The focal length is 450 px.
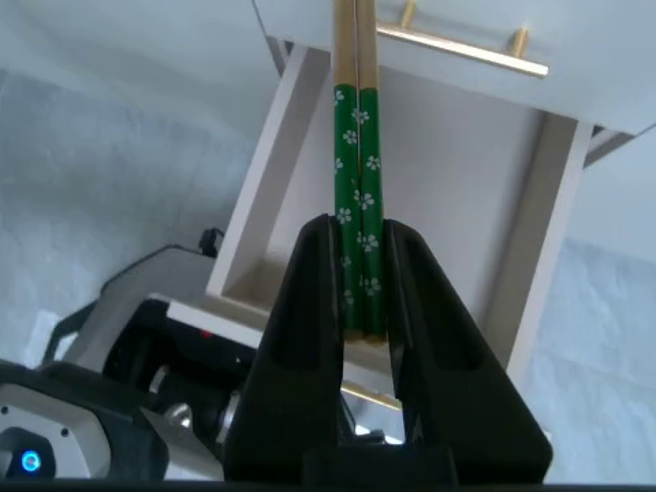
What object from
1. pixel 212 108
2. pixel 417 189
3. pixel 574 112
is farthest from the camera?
pixel 212 108

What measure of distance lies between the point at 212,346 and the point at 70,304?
1.639 feet

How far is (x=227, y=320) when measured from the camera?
46.1cm

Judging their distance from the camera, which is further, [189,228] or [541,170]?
[189,228]

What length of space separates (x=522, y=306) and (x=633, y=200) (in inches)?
12.85

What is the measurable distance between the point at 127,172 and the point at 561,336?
42.35 inches

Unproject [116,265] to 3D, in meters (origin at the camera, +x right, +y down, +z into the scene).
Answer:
(-0.516, 0.048, 1.084)

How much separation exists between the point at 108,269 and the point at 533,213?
958 mm

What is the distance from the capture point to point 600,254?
3.154 feet

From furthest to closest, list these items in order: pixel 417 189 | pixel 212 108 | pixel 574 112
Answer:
1. pixel 212 108
2. pixel 417 189
3. pixel 574 112

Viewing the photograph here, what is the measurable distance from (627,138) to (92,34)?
749 mm

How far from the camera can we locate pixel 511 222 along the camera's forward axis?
62.6cm

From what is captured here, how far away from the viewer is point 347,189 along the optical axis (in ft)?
0.40

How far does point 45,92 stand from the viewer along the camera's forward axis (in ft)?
3.67

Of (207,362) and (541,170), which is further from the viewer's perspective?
(207,362)

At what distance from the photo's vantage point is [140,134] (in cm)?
109.9

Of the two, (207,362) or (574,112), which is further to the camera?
(207,362)

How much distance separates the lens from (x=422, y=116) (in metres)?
0.66

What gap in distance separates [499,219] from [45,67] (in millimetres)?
938

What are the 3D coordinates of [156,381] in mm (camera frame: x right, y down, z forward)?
(-309, 245, 800)

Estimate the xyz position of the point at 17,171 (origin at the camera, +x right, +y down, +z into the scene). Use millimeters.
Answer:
(-786, -189, 1114)

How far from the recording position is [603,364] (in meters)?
0.95

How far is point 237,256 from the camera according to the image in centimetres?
51.3
